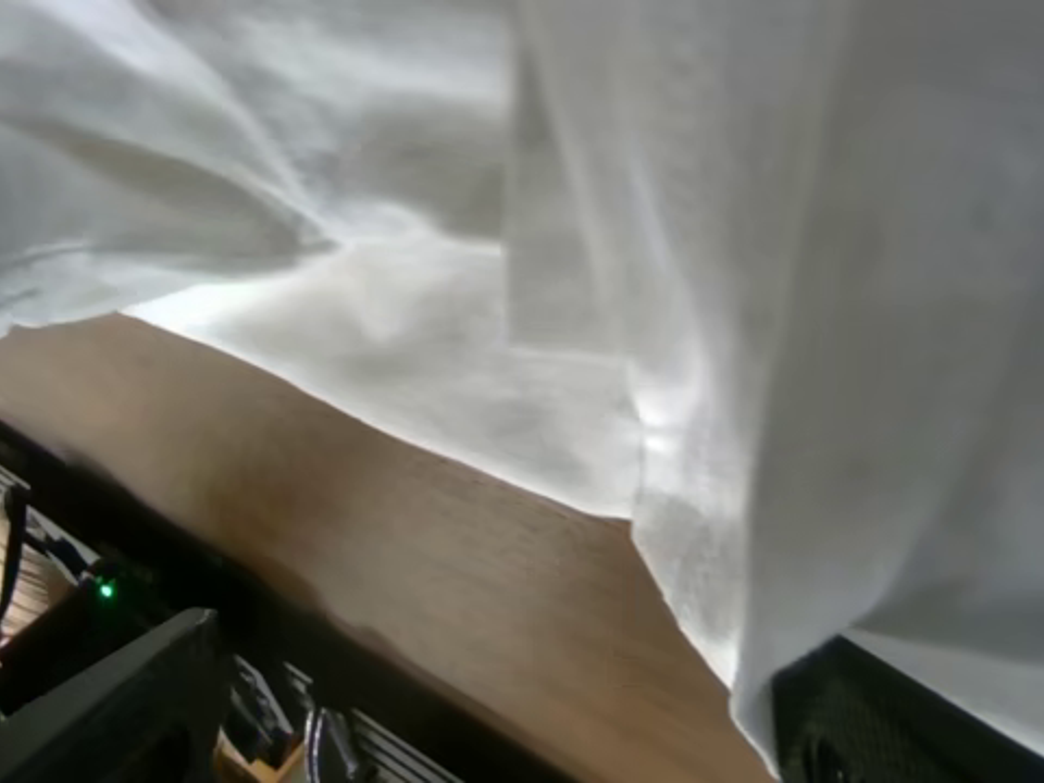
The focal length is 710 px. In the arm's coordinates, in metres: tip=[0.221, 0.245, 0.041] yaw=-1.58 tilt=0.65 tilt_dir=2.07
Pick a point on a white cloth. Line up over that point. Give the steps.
White cloth: pixel (729, 259)
Spot straight below the gripper: (639, 443)
Error right in the image ≈ 0.007 m
Error up in the image ≈ 0.038 m
Image right, in the arm's axes = (cos(yaw), sin(yaw)) = (cos(-1.58), sin(-1.58)) = (-0.009, -1.000)
Image up, in the arm's axes = (-sin(yaw), cos(yaw)) = (1.000, -0.009)
Move = error right × image right + error up × image up = 0.007 × (-0.009, -1.000) + 0.038 × (1.000, -0.009) = (0.038, -0.007) m
New position = tip + move = (0.221, 0.245) + (0.038, -0.007) = (0.259, 0.238) m
Length of the move = √(0.038² + (-0.007)²) = 0.039 m
Lined up before moving (within 0.02 m)? 0.039 ≥ 0.02, so no
